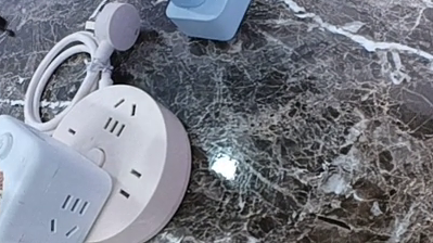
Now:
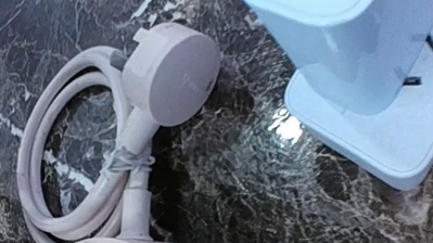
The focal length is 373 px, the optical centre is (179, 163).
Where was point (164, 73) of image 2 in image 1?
[114, 20]
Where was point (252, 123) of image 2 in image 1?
[158, 42]
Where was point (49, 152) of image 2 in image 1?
[43, 101]
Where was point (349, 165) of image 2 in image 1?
[204, 41]
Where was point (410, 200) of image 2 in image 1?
[232, 44]
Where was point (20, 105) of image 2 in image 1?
[16, 88]
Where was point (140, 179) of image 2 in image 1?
[107, 74]
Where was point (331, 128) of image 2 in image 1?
[184, 15]
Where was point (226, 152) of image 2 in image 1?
[147, 57]
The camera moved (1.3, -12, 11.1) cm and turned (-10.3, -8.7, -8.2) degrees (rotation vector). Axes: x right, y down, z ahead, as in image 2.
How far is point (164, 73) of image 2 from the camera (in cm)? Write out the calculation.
Same point in image 1: (114, 20)
Lens distortion: too large to triangulate
Depth ≈ 12.0 cm
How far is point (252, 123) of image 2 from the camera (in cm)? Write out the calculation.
Same point in image 1: (158, 42)
Lens distortion: too large to triangulate
Depth ≈ 13.3 cm
